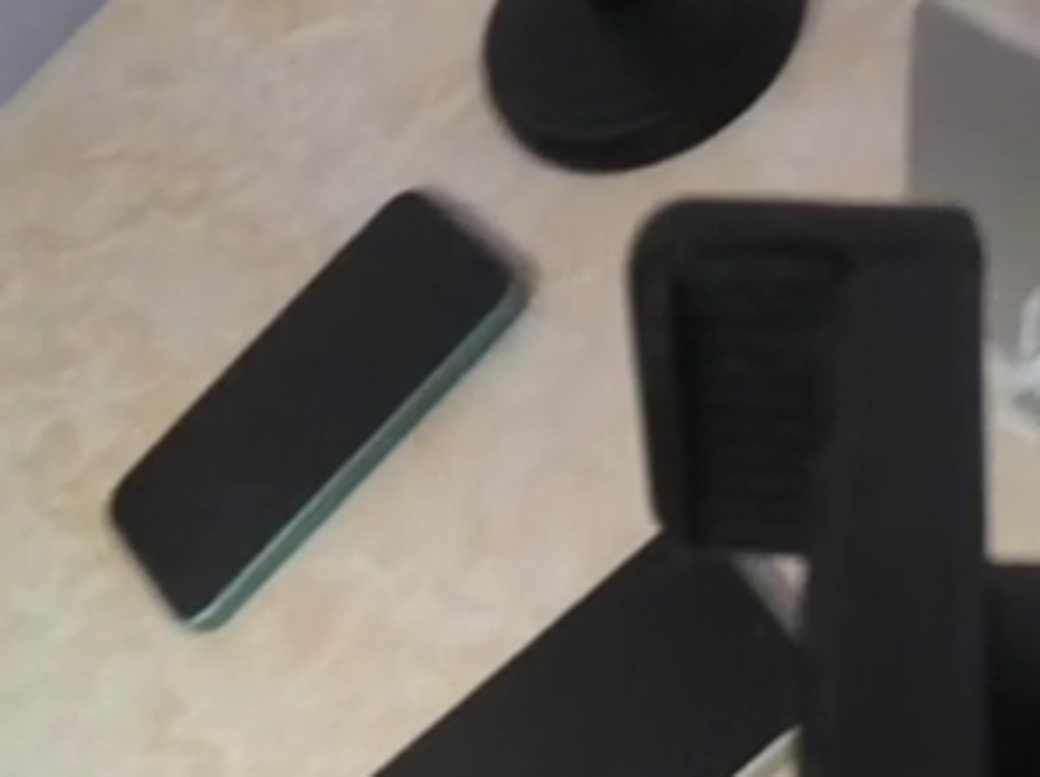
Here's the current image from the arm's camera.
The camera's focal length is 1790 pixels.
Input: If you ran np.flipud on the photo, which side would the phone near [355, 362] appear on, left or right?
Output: left
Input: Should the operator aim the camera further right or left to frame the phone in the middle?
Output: left
